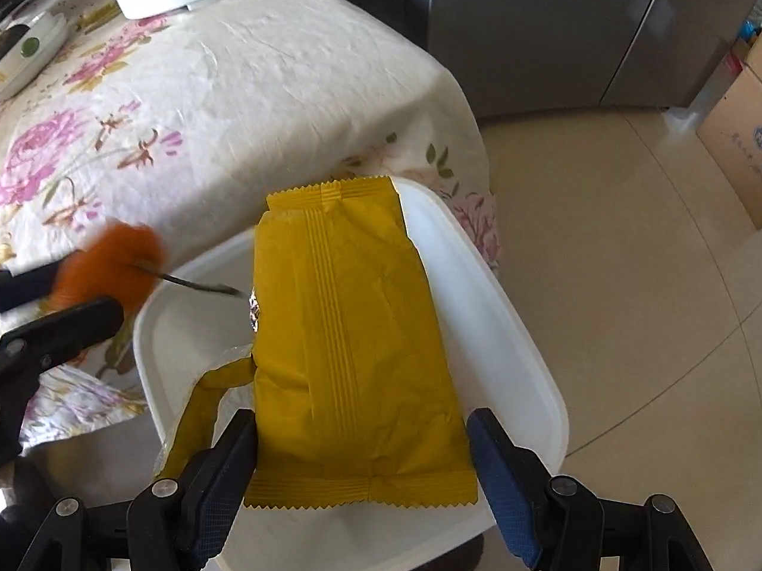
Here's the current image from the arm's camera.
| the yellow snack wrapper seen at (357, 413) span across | 5.8 cm |
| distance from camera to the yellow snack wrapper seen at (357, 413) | 10.0 cm |
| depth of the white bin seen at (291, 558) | 20.6 cm |
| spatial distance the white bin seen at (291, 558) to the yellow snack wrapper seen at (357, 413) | 17.8 cm |
